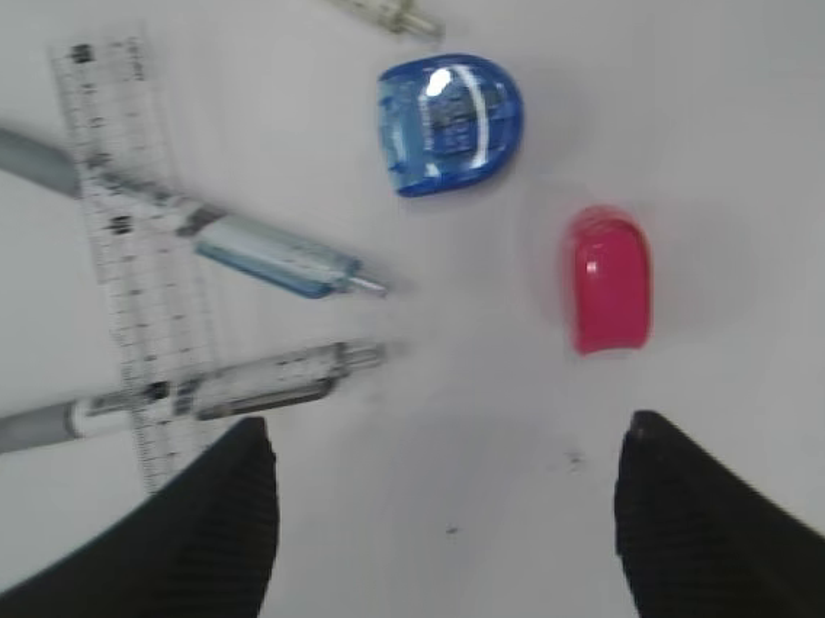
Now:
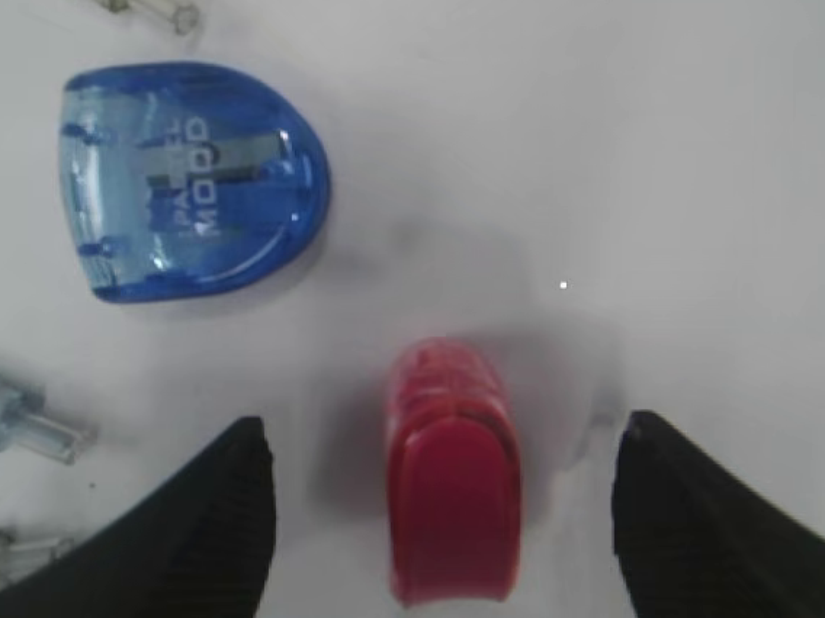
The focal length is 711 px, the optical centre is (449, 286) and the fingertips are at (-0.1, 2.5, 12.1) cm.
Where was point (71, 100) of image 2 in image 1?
[383, 85]
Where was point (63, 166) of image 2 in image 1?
[379, 122]
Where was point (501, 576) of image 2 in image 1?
[639, 330]
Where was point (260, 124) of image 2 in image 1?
[488, 84]
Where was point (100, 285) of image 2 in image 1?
[400, 187]
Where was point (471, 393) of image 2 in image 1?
[620, 217]
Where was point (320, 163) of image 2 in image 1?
[521, 103]
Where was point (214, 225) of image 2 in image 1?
[466, 143]
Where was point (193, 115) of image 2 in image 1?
[452, 84]
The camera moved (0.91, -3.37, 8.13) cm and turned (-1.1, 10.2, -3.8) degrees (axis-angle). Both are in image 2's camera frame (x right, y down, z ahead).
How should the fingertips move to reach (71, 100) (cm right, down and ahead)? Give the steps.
In image 1: (383, 85)
Lens distortion: small
With the camera's turn undone = (383, 85) rotated by (1.1, -10.2, 3.8) degrees = (266, 55)
Disparity in x = 266 − 71 = 195 px
Pixels from centre = 266 − 449 = -183 px
Depth = (focal length × move right − pixels from centre × move ahead) / disparity = (711 × 0.91 − (-183) × 8.13) / 195 = (647.01 − (-1487.79)) / 195 = 2134.8 / 195 = 10.9 cm
Right of the camera = (x − centre x) × depth / focal length = (71 − 449) × 10.9 / 711 = -5.8 cm
Down from the camera = (y − centre y) × depth / focal length = (100 − 286) × 10.9 / 711 = -2.9 cm
From the fingertips = (right, down, depth) − fingertips = (-5.8, -2.9, 10.9) − (-0.1, 2.5, 12.1) = (-5.7, -5.4, -1.2) cm
Between the fingers? no
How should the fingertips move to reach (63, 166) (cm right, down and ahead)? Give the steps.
In image 1: (379, 122)
Lens distortion: small
With the camera's turn undone = (379, 122) rotated by (1.1, -10.2, 3.8) degrees = (259, 93)
Disparity in x = 259 − 63 = 196 px
Pixels from centre = 259 − 449 = -190 px
Depth = (focal length × move right − pixels from centre × move ahead) / disparity = (711 × 0.91 − (-190) × 8.13) / 196 = (647.01 − (-1544.7)) / 196 = 2191.71 / 196 = 11.2 cm
Right of the camera = (x − centre x) × depth / focal length = (63 − 449) × 11.2 / 711 = -6.1 cm
Down from the camera = (y − centre y) × depth / focal length = (166 − 286) × 11.2 / 711 = -1.9 cm
From the fingertips = (right, down, depth) − fingertips = (-6.1, -1.9, 11.2) − (-0.1, 2.5, 12.1) = (-6.0, -4.4, -0.9) cm
Between the fingers? no
